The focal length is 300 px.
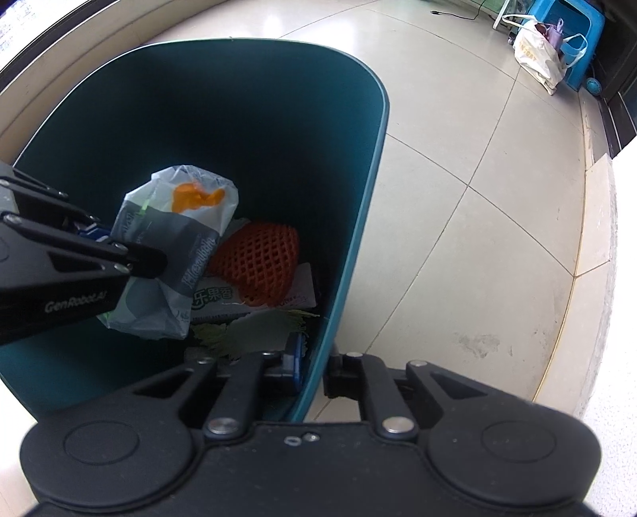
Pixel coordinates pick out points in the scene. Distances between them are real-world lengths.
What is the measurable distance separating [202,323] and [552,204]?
0.617m

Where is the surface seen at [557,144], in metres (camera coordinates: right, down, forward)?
(0.583, -0.308, 0.497)

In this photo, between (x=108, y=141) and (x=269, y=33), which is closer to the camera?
(x=108, y=141)

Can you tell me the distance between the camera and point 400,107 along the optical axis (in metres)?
0.490

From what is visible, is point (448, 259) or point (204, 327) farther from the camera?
point (448, 259)

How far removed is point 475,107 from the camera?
1.666ft

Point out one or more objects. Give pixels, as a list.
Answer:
- bin (350,207)

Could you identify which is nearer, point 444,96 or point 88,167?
point 88,167

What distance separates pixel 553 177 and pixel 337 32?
64.1 centimetres

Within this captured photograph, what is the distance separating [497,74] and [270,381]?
36.07 inches

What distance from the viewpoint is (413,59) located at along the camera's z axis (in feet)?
1.834

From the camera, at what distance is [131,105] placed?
14.9 cm

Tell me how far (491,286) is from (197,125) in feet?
1.348

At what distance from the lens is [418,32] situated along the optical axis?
0.625 meters

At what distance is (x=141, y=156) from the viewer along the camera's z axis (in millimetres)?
187

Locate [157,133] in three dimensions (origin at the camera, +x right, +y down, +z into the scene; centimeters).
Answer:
(-12.1, -10.2, 18.0)

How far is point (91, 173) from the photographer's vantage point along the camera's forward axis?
156 millimetres

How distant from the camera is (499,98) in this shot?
0.532 meters
